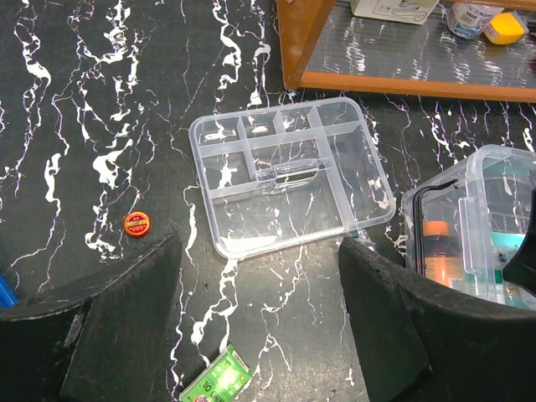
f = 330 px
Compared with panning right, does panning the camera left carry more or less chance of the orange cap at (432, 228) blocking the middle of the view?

less

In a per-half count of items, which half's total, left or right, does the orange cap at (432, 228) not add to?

left

